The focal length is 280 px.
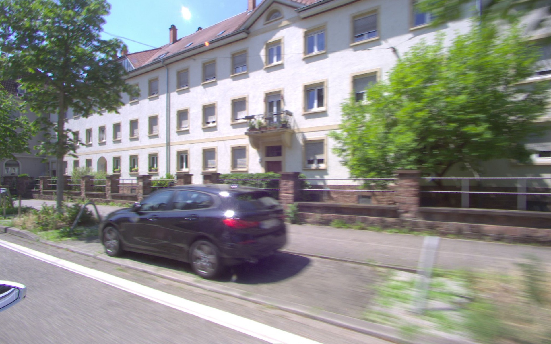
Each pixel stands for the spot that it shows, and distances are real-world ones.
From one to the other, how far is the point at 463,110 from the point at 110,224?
34.1 ft

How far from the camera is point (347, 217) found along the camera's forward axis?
26.5 ft

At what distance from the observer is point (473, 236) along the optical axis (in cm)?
650

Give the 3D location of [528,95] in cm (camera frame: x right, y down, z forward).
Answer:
(821, -256, 917)

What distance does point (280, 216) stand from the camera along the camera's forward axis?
5143mm

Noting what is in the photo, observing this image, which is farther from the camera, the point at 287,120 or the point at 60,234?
the point at 287,120

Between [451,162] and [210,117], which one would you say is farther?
[210,117]

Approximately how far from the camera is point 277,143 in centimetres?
1659

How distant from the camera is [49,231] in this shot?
817 centimetres

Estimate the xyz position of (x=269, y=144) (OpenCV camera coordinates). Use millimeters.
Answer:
(-412, -1900, 16902)

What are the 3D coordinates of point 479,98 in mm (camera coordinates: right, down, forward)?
(5413, -2017, 7504)

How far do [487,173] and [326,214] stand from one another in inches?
299

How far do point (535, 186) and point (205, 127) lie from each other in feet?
58.1

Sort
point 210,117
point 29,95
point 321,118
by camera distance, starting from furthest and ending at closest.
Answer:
point 210,117 > point 321,118 > point 29,95

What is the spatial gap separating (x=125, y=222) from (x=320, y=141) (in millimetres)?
11520

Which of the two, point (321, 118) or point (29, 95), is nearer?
point (29, 95)

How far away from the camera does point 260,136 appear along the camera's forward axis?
1700 cm

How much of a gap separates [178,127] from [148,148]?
3.92 m

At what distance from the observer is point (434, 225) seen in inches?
272

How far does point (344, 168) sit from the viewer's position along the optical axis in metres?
14.4

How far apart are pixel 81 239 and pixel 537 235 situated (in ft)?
35.2

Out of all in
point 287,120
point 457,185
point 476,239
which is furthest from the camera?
point 287,120

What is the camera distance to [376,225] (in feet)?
25.1
